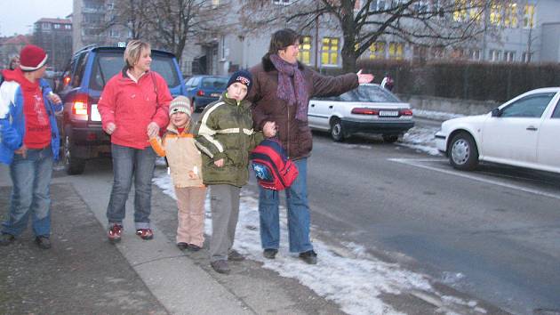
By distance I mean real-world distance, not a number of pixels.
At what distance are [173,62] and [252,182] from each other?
2241 millimetres

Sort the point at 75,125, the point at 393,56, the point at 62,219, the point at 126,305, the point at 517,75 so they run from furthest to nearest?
1. the point at 393,56
2. the point at 517,75
3. the point at 75,125
4. the point at 62,219
5. the point at 126,305

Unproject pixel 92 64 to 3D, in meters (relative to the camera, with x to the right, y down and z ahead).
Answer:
(-2.67, -1.32, 8.42)

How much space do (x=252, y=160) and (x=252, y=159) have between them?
0.03 m

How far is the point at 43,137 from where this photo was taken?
16.4 feet

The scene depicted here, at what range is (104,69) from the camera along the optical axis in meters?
8.47

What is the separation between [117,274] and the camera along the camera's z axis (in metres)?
4.50

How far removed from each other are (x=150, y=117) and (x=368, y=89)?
10.4 meters

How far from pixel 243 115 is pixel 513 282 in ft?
8.50

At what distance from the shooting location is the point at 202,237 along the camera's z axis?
516cm

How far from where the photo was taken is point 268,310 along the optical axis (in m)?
3.90

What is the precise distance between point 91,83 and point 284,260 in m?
4.64

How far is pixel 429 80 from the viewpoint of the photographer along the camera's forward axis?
1022 inches

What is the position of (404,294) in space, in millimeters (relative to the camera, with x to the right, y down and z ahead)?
(921, 1013, 4387)

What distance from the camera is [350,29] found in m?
17.5

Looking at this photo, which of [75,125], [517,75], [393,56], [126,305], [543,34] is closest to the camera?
[126,305]

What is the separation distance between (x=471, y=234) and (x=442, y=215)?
0.82m

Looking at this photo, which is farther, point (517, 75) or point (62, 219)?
point (517, 75)

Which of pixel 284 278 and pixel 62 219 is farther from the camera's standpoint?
pixel 62 219

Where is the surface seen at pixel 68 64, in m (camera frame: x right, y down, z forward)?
(-3.79, -1.66, 10.57)

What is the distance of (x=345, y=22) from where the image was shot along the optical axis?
17578mm

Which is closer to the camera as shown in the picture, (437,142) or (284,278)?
(284,278)

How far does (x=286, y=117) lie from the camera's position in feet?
15.4
